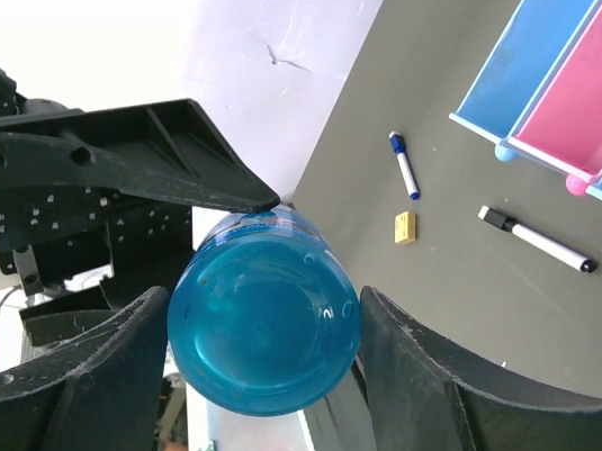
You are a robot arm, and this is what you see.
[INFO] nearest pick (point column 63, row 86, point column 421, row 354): point column 421, row 354
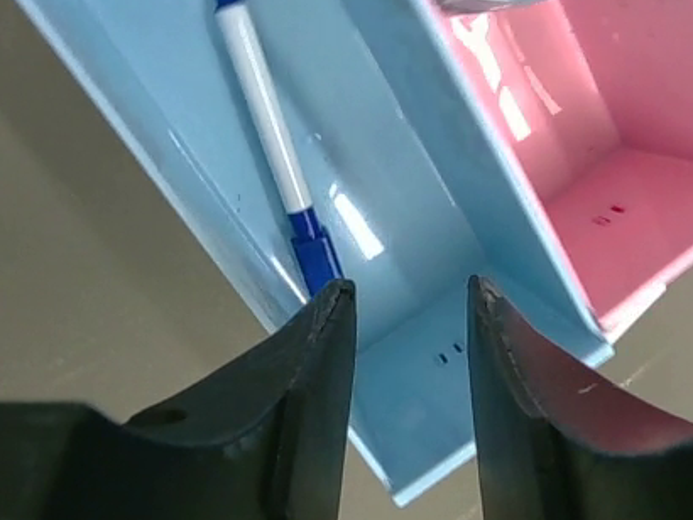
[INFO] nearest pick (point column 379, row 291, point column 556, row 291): point column 556, row 291
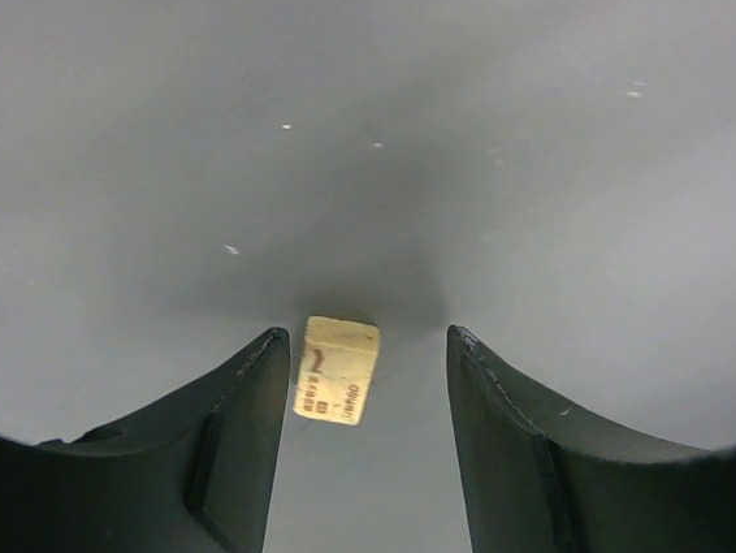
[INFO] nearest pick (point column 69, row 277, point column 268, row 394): point column 268, row 394
